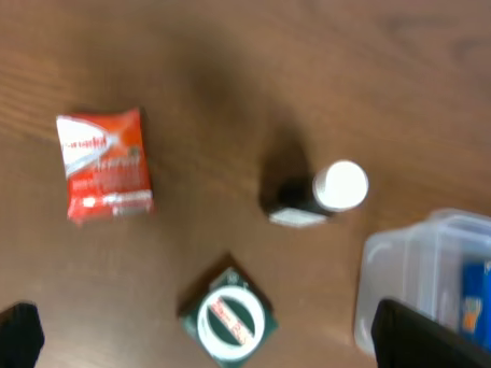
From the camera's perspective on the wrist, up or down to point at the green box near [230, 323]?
down
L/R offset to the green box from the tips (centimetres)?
right: 2.7 centimetres
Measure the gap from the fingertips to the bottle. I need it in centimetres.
roughly 18.1 centimetres
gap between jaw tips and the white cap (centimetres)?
roughly 17.6 centimetres
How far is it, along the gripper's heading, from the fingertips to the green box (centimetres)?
roughly 14.3 centimetres
